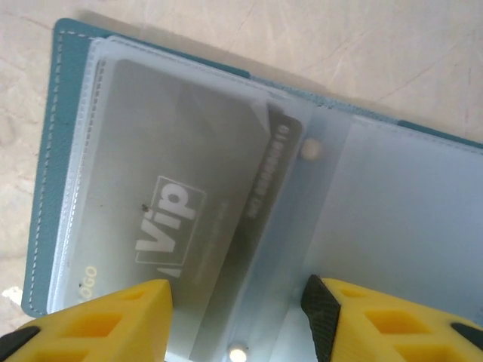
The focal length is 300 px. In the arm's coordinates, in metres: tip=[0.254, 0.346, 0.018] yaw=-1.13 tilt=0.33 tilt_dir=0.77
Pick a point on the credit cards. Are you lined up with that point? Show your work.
Credit cards: pixel (181, 219)
Going straight down, the gripper lands at: (243, 291)
Gap right in the picture: about -0.018 m
Gap up in the picture: about 0.024 m
Picture right, in the arm's axes = (cos(yaw), sin(yaw)) = (cos(-1.13), sin(-1.13)) = (0.427, -0.904)
Picture up, in the arm's axes = (-sin(yaw), cos(yaw)) = (0.904, 0.427)
Move = gap right * picture right + gap up * picture up = -0.018 * (0.427, -0.904) + 0.024 * (0.904, 0.427) = (0.014, 0.027) m
New position = tip + move = (0.254, 0.346) + (0.014, 0.027) = (0.268, 0.373) m
Distance to move = sqrt(0.014^2 + 0.027^2) = 0.030 m
Lined up (within 0.02 m)? 0.030 >= 0.02, so no
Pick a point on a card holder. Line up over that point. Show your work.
Card holder: pixel (45, 151)
Going straight down, the gripper lands at: (243, 291)
Gap right in the picture: about -0.063 m
Gap up in the picture: about 0.045 m
Picture right, in the arm's axes = (cos(yaw), sin(yaw)) = (cos(-1.13), sin(-1.13)) = (0.427, -0.904)
Picture up, in the arm's axes = (-sin(yaw), cos(yaw)) = (0.904, 0.427)
Move = gap right * picture right + gap up * picture up = -0.063 * (0.427, -0.904) + 0.045 * (0.904, 0.427) = (0.014, 0.076) m
New position = tip + move = (0.254, 0.346) + (0.014, 0.076) = (0.268, 0.422) m
Distance to move = sqrt(0.014^2 + 0.076^2) = 0.077 m
Lined up to begin with (within 0.02 m)? 0.077 >= 0.02, so no
